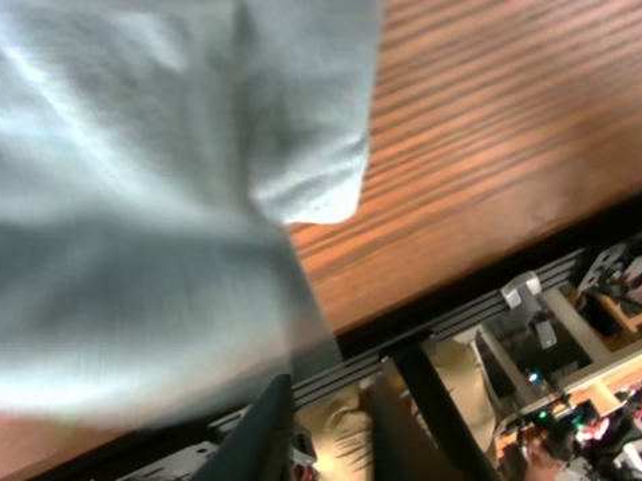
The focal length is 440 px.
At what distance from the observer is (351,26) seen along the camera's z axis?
0.129 metres

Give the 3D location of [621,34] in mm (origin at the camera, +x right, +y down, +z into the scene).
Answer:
(123, -84, 172)

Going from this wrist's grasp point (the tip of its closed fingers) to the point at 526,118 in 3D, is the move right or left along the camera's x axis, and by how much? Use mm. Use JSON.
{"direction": "right", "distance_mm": 90}

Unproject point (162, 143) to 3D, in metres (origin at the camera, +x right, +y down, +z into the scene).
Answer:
(-0.049, -0.030, 0.136)

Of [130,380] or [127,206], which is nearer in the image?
[127,206]

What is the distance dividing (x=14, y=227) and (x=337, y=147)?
10.9cm

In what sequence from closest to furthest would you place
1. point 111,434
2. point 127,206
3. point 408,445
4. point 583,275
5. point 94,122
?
point 408,445
point 94,122
point 127,206
point 111,434
point 583,275

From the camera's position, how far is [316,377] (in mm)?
302

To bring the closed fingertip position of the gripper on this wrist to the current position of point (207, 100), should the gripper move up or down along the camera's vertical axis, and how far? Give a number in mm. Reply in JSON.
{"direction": "up", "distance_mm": 76}

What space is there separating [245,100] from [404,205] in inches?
4.00

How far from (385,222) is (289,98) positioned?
9.4 cm

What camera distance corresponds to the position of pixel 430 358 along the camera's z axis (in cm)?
31.3

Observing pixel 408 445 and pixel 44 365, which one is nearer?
pixel 408 445

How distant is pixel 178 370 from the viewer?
0.254 meters

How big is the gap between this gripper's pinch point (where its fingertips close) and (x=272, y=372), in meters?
0.221

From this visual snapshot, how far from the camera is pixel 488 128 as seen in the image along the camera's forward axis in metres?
0.188

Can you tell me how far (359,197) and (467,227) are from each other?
90 mm

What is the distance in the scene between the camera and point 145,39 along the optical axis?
112 millimetres

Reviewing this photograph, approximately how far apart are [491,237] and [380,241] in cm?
8.8

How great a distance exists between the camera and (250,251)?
0.192 m

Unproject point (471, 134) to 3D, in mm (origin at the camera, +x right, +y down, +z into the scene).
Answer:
(66, -46, 187)

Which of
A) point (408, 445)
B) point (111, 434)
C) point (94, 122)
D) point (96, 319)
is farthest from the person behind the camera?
point (111, 434)

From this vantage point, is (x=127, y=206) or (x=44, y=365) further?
(x=44, y=365)

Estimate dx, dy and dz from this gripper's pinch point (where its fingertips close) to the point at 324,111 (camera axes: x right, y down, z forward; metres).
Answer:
(-0.001, -0.078, 0.052)

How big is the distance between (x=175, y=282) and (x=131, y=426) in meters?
0.162

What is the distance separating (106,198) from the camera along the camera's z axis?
0.143m

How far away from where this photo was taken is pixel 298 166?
0.157 meters
